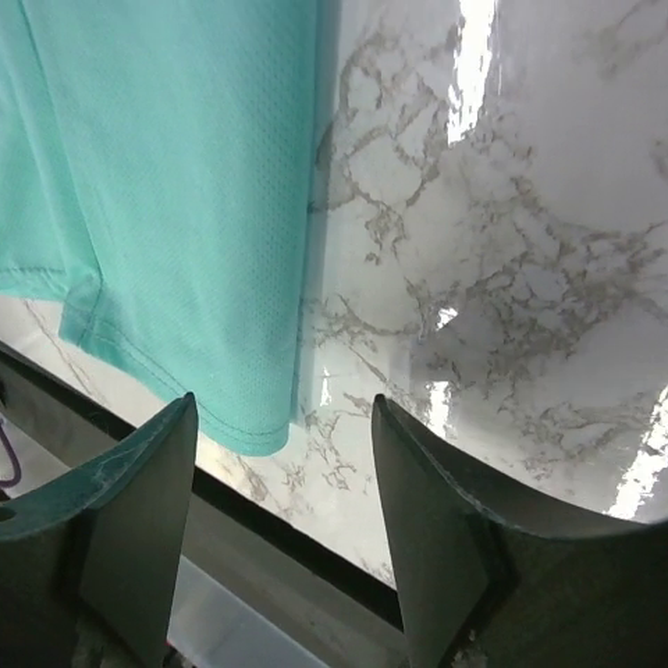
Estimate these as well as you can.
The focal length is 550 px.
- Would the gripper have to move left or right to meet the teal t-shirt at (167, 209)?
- Left
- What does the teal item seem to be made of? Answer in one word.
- Fabric
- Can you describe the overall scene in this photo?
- A teal garment with stitched hems lies on a glossy, marble-patterned surface that reflects bright lights. Two dark gripper fingers reach in from the bottom corners, and a dark edge runs diagonally across the lower left.
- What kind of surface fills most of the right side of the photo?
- A glossy, white-and-grey marble-patterned surface
